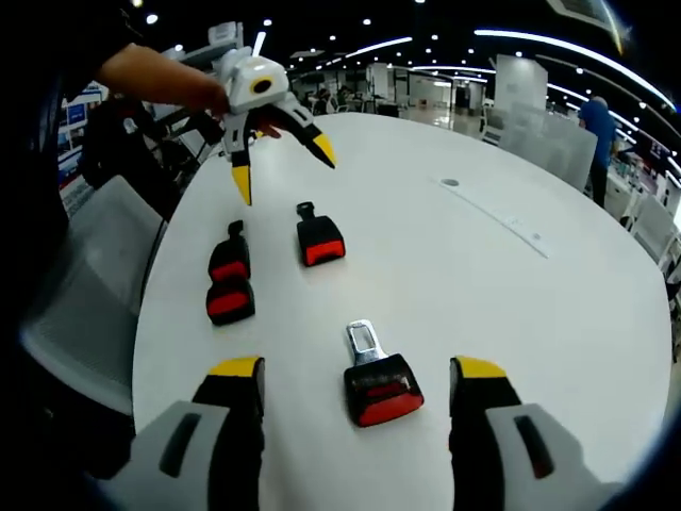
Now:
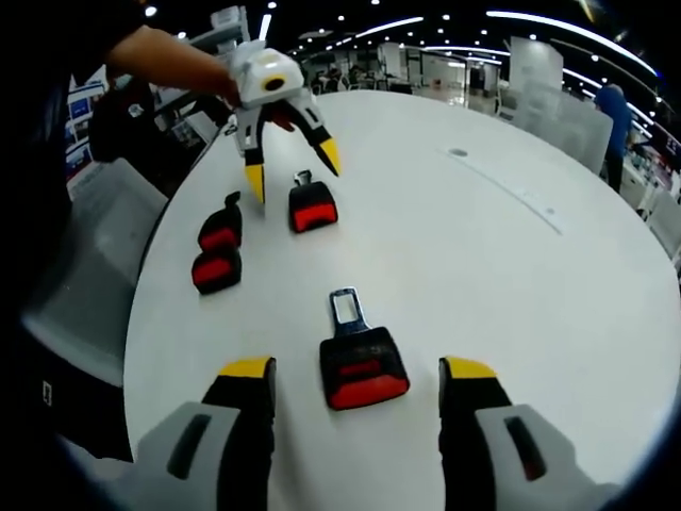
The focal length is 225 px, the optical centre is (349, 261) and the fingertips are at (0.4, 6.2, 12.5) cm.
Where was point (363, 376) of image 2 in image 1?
[384, 396]
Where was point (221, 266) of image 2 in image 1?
[237, 300]
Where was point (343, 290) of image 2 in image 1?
[358, 322]
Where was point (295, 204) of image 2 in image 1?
[304, 240]
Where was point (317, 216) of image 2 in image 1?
[327, 252]
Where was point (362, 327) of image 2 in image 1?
[379, 355]
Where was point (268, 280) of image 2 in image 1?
[283, 312]
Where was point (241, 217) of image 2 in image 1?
[247, 248]
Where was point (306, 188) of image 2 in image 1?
[313, 223]
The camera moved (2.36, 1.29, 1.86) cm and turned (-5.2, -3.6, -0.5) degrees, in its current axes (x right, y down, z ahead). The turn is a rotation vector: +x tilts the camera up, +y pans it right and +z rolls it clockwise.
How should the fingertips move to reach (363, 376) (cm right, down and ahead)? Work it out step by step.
In image 1: (384, 396)
Lens distortion: too large to triangulate
Depth ≈ 11.2 cm
Right of the camera ≈ 0.8 cm
Down from the camera ≈ 6.3 cm
From the fingertips = (right, down, depth) - fingertips = (0.8, 6.3, 11.2) - (0.4, 6.2, 12.5) = (0.4, 0.1, -1.3) cm
Would closing now pinch that exact spot? yes
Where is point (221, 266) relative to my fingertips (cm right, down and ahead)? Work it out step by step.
In image 1: (237, 300)
Lens distortion: too large to triangulate
Depth ≈ 18.5 cm
Right of the camera ≈ -11.8 cm
Down from the camera ≈ 0.5 cm
From the fingertips = (right, down, depth) - fingertips = (-11.8, 0.5, 18.5) - (0.4, 6.2, 12.5) = (-12.2, -5.7, 6.0) cm
Would closing now pinch that exact spot? no
